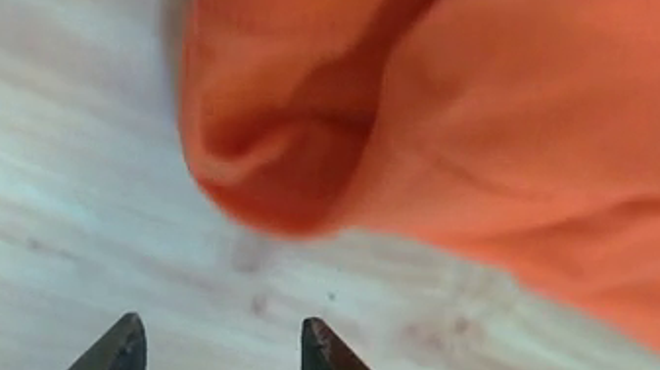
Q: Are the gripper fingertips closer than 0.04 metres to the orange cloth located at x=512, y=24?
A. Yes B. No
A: B. No
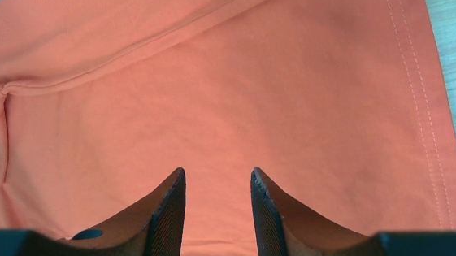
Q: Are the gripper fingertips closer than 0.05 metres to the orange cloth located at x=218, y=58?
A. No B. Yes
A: A. No
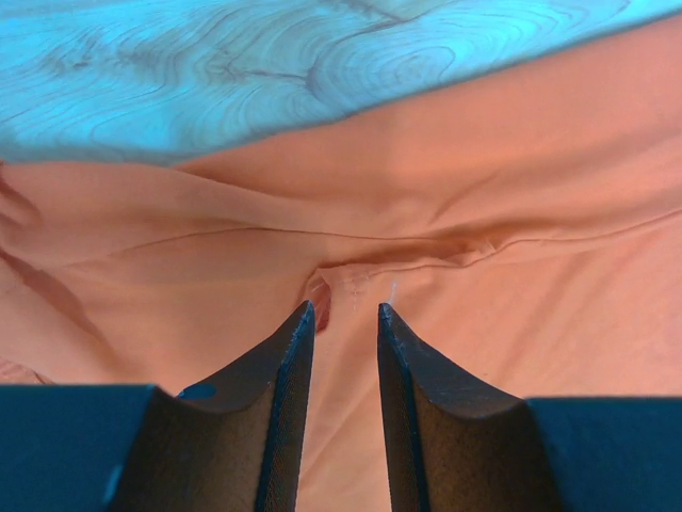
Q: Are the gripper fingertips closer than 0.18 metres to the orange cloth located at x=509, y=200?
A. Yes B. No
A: A. Yes
